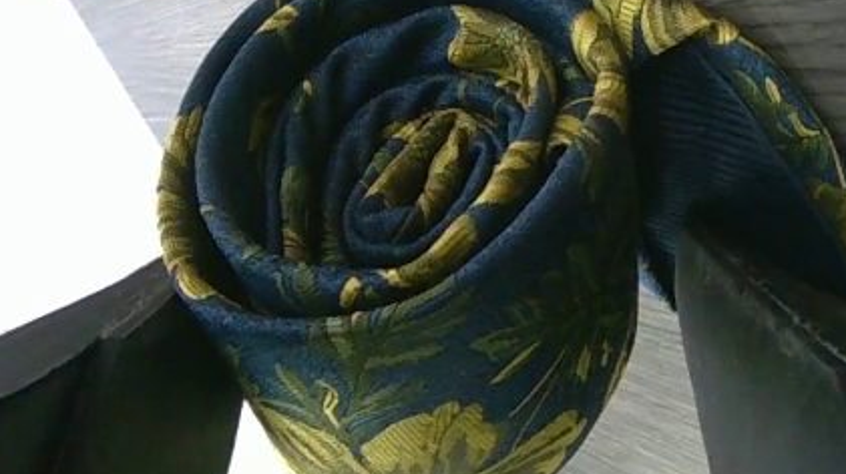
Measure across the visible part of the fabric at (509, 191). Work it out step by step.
True span ~ 8.1 cm
Opposite edges: (207, 329), (778, 70)
Span in the image = sqrt((778 - 207)**2 + (329 - 70)**2) = 627 px
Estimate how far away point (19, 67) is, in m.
0.53
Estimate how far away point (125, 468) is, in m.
0.09
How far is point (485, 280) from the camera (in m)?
0.10
